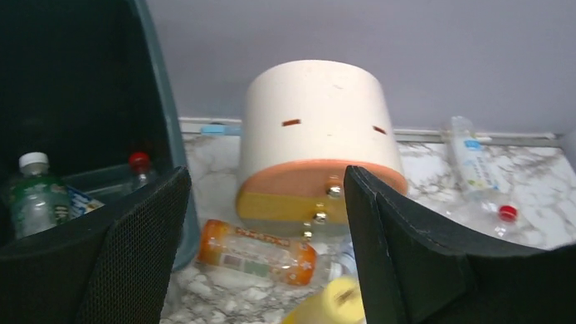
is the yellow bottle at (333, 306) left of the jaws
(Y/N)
N.
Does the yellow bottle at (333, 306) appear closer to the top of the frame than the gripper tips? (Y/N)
N.
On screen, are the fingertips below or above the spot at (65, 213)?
Above.
